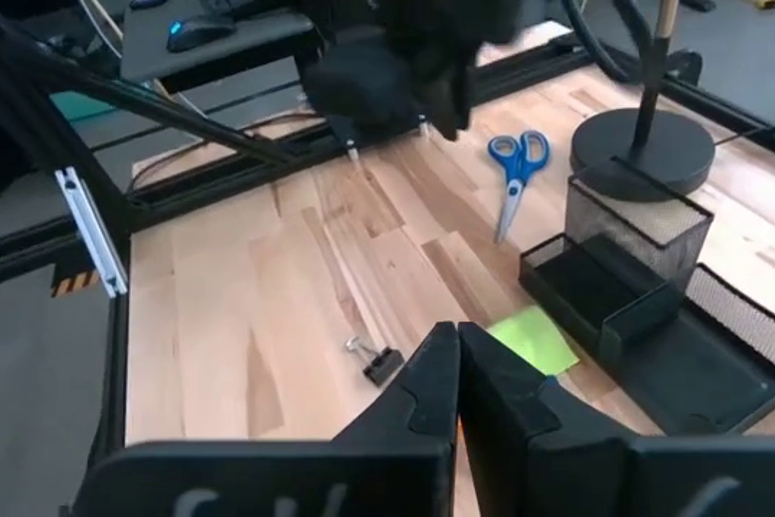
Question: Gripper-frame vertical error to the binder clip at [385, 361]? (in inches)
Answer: The TCP, moving up or down in the gripper's frame to center on the binder clip at [385, 361], needs to go 6.5 in down.

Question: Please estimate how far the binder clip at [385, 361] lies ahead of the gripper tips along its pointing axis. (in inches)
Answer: The approach depth from the fingertips to the binder clip at [385, 361] is about 9.8 in.

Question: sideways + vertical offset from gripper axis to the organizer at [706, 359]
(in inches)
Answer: The alignment correction needed for the organizer at [706, 359] in gripper coordinates is 8.5 in right and 5.8 in down.

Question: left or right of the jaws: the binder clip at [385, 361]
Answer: In the photo, the binder clip at [385, 361] is found to the left of the gripper.

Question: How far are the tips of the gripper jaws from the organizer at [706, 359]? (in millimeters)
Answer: The organizer at [706, 359] lies roughly 342 mm from the fingertips.

